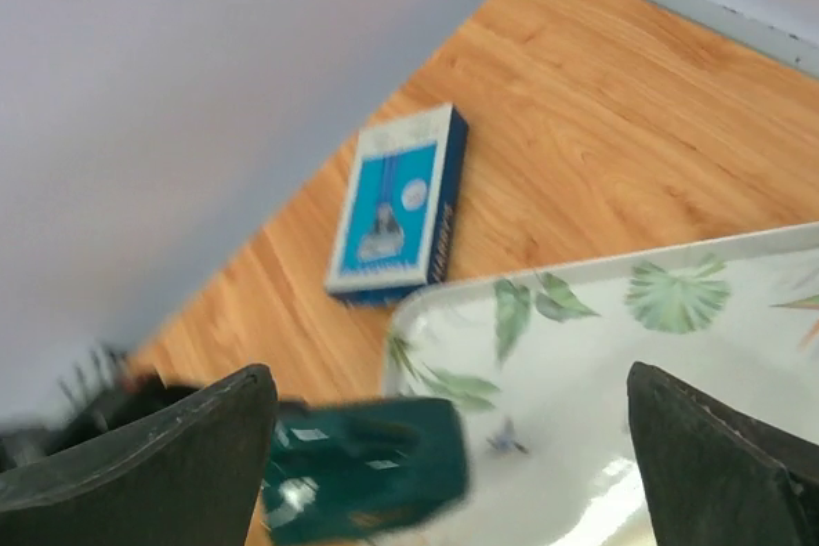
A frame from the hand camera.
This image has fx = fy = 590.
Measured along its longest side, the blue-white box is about 198 mm.
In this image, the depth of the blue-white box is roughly 538 mm.
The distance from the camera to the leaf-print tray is 399 mm.
